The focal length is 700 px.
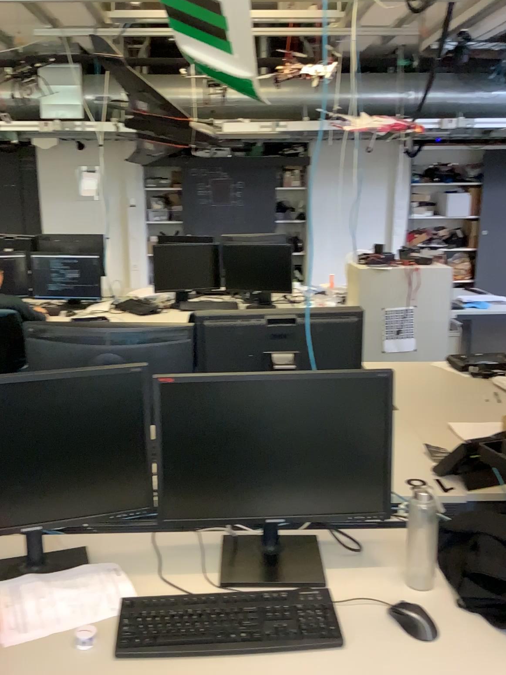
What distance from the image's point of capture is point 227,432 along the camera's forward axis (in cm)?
160

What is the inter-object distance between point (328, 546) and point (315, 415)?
15.0 inches

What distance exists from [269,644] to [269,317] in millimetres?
1091

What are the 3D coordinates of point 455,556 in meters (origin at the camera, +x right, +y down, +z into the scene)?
(0.45, 0.49, 1.57)

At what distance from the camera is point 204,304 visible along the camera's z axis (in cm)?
232

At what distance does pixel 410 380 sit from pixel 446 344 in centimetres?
150

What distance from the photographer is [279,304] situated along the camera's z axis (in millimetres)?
2340

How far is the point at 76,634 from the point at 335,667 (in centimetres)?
52

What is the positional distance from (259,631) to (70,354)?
117cm

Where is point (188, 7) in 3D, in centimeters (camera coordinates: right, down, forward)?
(-18, -91, 191)

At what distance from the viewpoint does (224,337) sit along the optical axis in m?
2.22

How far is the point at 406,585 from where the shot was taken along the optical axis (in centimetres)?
159

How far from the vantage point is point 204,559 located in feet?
5.55

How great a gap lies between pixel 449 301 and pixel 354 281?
662 mm

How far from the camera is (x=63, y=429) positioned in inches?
60.4

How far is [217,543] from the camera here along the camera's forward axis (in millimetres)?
1756

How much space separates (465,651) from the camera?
1361 millimetres

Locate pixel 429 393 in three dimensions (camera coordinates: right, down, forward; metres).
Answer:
(0.77, 0.24, 3.03)
